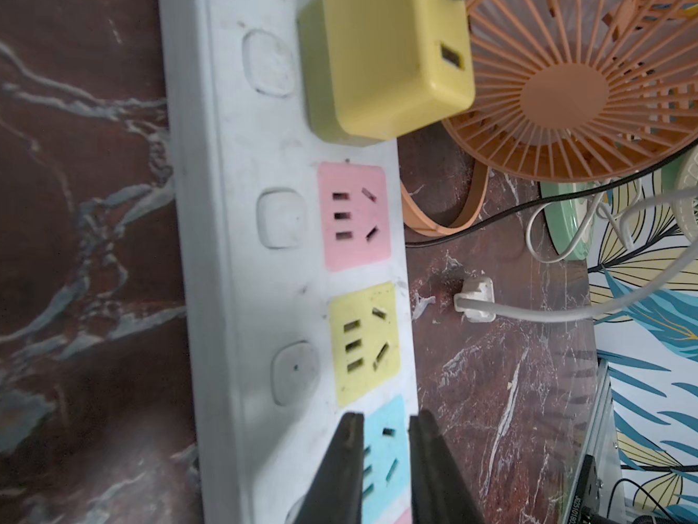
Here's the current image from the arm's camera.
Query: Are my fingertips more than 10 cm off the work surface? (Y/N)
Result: N
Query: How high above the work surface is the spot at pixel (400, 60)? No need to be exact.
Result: about 7 cm
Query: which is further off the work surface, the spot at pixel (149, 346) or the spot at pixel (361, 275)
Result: the spot at pixel (361, 275)
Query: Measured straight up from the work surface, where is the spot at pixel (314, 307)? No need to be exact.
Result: about 3 cm
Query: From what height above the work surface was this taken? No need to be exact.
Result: about 12 cm
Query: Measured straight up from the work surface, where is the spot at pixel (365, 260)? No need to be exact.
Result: about 3 cm
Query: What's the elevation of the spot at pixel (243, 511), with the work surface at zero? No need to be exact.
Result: about 3 cm
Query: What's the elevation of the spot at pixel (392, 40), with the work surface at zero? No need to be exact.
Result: about 7 cm
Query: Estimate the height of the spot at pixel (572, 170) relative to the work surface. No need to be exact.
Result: about 8 cm
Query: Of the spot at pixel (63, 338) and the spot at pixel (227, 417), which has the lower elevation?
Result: the spot at pixel (63, 338)
